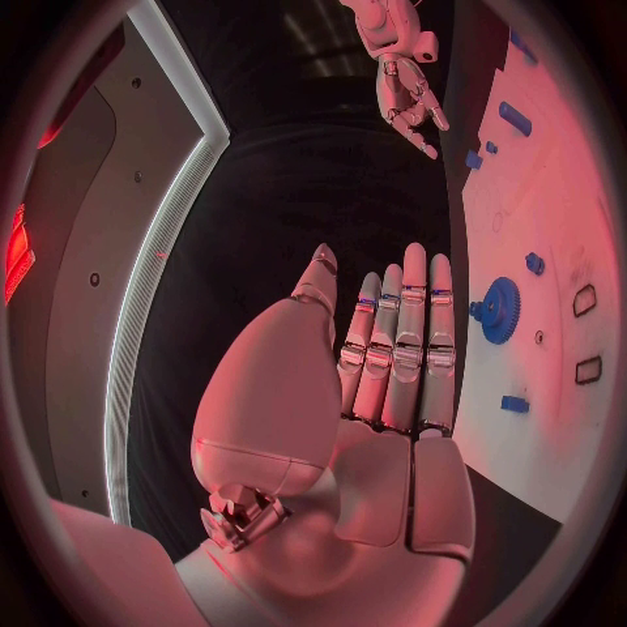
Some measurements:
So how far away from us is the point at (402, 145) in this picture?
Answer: Relative to the camera, the point at (402, 145) sits at a depth of 0.653 m.
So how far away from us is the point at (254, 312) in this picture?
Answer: Relative to the camera, the point at (254, 312) sits at a depth of 0.667 m.
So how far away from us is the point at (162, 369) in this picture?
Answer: Relative to the camera, the point at (162, 369) sits at a depth of 0.775 m.
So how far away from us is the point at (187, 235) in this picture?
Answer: Relative to the camera, the point at (187, 235) sits at a depth of 0.961 m.
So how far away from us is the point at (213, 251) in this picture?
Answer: Relative to the camera, the point at (213, 251) sits at a depth of 0.826 m.
